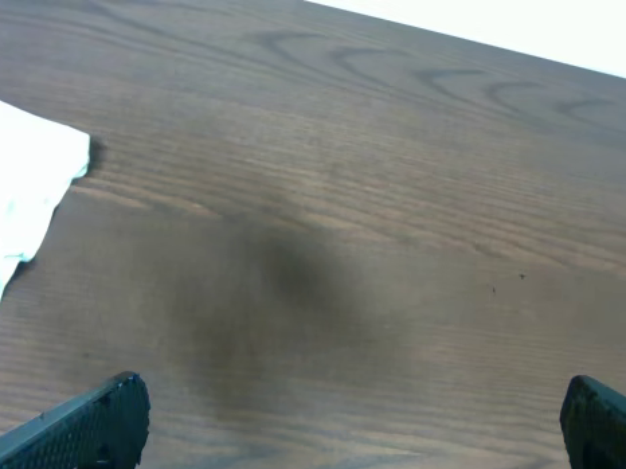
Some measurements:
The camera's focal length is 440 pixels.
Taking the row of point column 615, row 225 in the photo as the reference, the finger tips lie below it.
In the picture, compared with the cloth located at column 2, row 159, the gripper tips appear lower.
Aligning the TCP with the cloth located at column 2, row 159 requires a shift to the left.
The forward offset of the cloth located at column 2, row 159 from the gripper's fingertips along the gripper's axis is 0.25 m.
